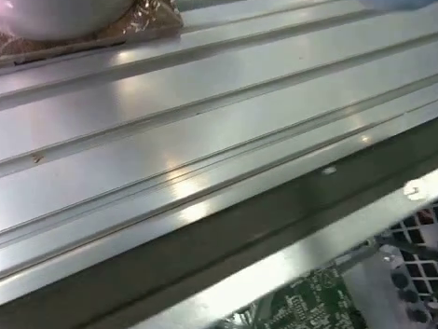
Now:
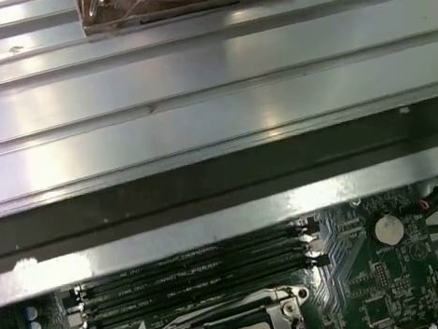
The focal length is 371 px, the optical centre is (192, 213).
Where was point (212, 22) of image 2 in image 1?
[97, 64]
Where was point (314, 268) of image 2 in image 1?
[235, 315]
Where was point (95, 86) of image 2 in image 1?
out of view
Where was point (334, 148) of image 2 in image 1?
[261, 223]
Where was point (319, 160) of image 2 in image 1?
[247, 241]
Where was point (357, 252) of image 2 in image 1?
hidden
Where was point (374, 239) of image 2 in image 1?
hidden
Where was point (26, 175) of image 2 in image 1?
out of view
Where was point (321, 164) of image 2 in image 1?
[250, 244]
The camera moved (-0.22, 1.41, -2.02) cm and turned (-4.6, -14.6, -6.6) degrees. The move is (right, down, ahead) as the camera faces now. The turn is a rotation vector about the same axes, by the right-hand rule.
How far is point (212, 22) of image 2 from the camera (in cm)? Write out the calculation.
In image 1: (97, 64)
Lens distortion: small
With the camera's turn undone = (97, 64) rotated by (4.6, 14.6, 6.6) degrees = (211, 28)
Shift in y = 28 - 22 = 6 px, too small to triangulate
Depth by eye ≈ 26.9 cm
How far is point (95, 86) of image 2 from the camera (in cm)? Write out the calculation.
In image 1: out of view, so can't triangulate
Depth by eye ≈ 25.9 cm
